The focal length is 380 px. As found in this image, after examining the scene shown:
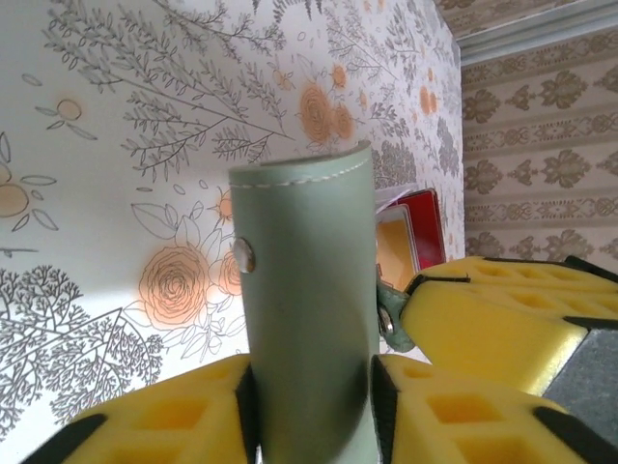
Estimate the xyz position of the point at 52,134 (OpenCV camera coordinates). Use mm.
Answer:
(-99, -37, 142)

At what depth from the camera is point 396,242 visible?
0.26 metres

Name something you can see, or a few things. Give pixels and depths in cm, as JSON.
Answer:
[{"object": "wallet", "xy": [309, 290], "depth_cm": 7.0}, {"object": "red card", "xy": [432, 227], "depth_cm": 28.4}]

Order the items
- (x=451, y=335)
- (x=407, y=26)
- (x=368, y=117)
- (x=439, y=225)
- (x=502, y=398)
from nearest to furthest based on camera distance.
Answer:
(x=502, y=398) → (x=451, y=335) → (x=439, y=225) → (x=368, y=117) → (x=407, y=26)

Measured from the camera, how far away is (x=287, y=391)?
0.08m

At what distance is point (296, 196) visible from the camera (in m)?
0.07

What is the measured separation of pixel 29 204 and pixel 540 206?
2.434 ft

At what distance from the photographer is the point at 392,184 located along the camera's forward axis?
414mm

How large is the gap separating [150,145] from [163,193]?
0.02 meters

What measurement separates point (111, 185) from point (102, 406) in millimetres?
119

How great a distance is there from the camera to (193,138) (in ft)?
0.64

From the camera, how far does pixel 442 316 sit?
0.325ft

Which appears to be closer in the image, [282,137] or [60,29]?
[60,29]

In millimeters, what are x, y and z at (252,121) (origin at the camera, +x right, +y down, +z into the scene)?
(-37, -69, 233)

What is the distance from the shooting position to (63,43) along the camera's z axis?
14.6 centimetres

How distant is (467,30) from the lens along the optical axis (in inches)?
27.45

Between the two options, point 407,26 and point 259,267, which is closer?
point 259,267

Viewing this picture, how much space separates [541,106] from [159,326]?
75.2 cm
